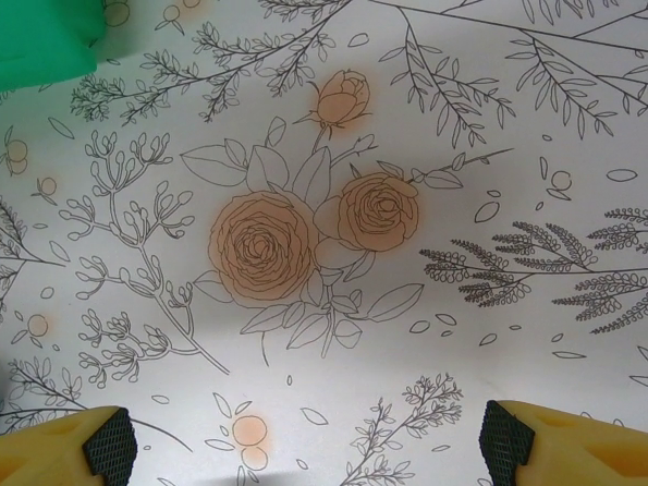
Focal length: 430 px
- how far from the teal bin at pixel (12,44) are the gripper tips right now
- 137 millimetres
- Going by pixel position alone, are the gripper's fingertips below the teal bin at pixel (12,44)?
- yes
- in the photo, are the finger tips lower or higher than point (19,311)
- lower
